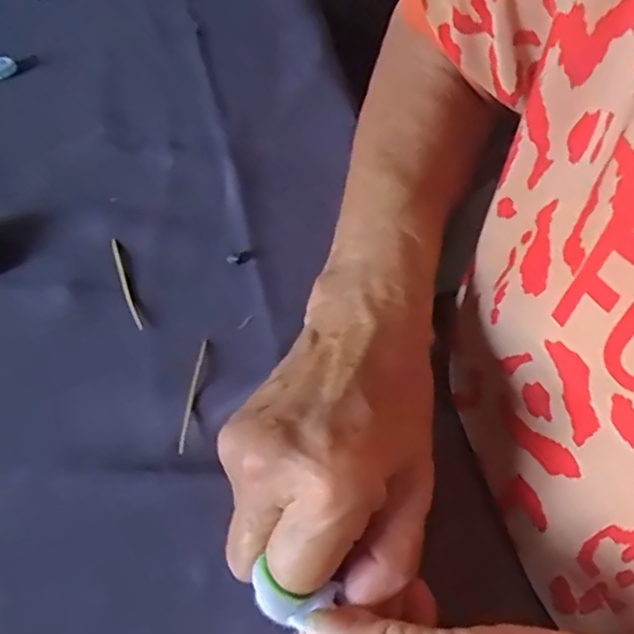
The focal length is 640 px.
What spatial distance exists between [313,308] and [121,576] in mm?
126

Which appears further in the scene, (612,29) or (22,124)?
(22,124)

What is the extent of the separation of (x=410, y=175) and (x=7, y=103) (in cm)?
27.5

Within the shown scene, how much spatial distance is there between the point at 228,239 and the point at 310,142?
0.087 metres

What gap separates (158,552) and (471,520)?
130 millimetres

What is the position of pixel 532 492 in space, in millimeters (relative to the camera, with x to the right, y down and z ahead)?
(86, 70, 252)

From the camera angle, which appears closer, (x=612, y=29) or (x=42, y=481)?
(x=612, y=29)

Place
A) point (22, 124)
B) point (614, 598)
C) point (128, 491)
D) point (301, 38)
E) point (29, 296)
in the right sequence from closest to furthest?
point (614, 598) → point (128, 491) → point (29, 296) → point (22, 124) → point (301, 38)

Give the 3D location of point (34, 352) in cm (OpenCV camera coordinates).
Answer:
(-13.0, 1.6, 29.8)

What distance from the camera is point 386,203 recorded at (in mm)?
263

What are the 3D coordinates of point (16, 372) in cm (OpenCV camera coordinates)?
(-13.5, 2.5, 29.2)

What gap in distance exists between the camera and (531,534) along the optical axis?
0.833 ft

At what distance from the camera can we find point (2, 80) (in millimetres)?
408

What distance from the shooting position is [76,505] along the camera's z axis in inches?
10.19

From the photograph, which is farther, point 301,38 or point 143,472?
point 301,38

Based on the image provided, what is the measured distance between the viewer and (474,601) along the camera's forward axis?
259 millimetres

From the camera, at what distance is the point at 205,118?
0.399 metres

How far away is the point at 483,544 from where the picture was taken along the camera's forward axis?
26.7cm

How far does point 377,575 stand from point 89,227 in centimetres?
23.6

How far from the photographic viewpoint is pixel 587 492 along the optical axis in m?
0.228

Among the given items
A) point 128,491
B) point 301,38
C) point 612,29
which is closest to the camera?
point 612,29

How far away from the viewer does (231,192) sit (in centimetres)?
36.5

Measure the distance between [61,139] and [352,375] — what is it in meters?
0.254
